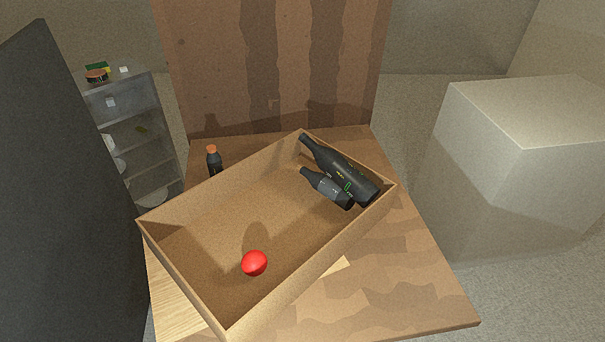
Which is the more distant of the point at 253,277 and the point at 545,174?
The point at 545,174.
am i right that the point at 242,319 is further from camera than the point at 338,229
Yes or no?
No.
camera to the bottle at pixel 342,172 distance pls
37.2 inches.
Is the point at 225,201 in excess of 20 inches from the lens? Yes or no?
Yes.
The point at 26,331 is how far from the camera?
29.8 inches.
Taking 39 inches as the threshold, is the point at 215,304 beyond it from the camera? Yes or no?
No.
